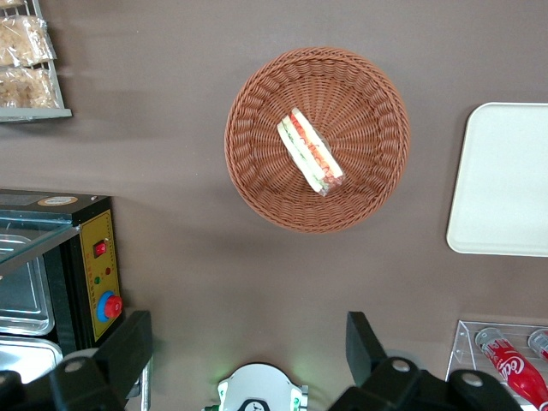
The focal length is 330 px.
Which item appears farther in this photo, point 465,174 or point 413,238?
point 413,238

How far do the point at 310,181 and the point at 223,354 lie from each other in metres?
0.47

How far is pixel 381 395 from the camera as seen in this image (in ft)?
0.29

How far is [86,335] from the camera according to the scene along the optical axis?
0.60 m

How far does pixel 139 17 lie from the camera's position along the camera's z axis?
21.53 inches

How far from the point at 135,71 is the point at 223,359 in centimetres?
60.7

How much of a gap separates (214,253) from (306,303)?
0.21m

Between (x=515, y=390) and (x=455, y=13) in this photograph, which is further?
(x=515, y=390)

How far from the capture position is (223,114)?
0.58 m

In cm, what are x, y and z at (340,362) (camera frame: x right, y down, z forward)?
(13.8, 32.9, 71.2)

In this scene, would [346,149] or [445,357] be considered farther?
[445,357]

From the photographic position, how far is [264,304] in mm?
685

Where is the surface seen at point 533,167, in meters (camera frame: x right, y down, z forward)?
(0.441, -0.073, 0.565)

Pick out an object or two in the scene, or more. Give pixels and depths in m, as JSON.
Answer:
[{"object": "yellow panel", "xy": [98, 274], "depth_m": 0.616}, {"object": "sandwich", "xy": [310, 151], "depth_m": 0.494}, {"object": "basket", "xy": [256, 171], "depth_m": 0.592}]

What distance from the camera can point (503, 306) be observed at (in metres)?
0.65

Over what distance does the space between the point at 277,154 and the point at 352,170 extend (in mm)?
133

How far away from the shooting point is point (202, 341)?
2.373 feet

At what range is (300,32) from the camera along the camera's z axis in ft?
1.76
